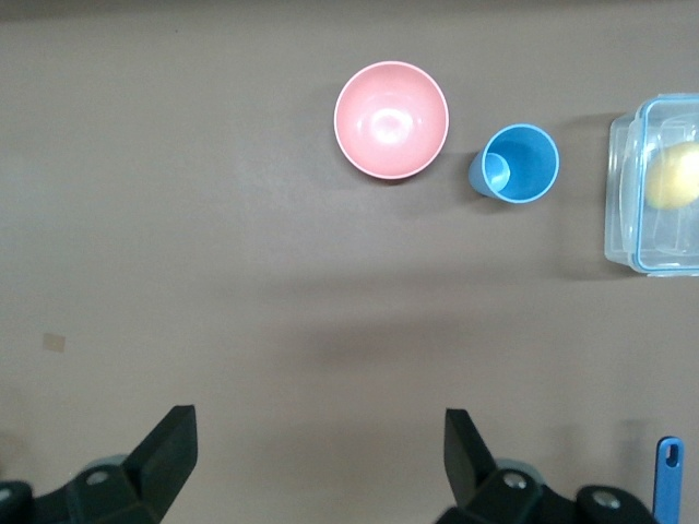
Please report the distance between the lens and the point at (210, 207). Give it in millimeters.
Around 563 millimeters
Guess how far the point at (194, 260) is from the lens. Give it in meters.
Around 0.570 meters
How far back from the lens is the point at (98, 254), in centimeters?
Around 56.9 centimeters
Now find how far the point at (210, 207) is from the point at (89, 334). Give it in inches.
Around 9.7 inches
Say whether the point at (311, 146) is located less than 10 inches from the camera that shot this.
No
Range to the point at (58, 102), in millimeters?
Around 549 millimeters
